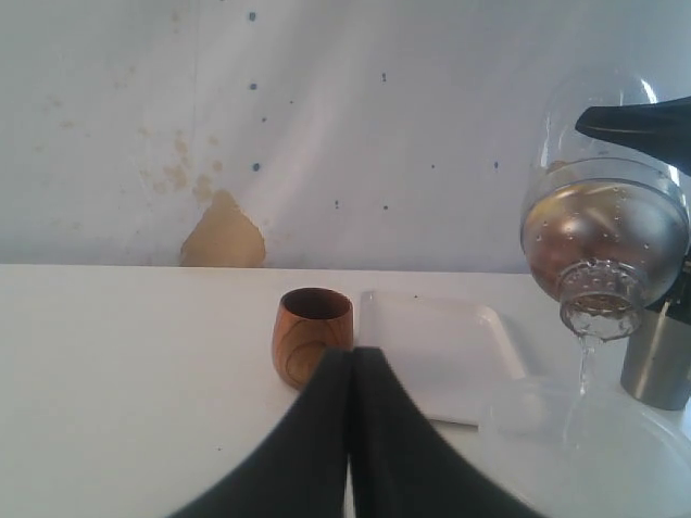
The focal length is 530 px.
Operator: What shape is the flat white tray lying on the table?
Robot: It is a rectangle with rounded corners.
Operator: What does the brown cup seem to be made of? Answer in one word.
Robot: Wood
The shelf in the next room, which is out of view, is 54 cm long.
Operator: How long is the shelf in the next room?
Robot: 54 cm
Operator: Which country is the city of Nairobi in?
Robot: Kenya
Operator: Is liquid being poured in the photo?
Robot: Yes, clear liquid is pouring from a transparent container.
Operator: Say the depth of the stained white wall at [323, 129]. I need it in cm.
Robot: 59.7 cm
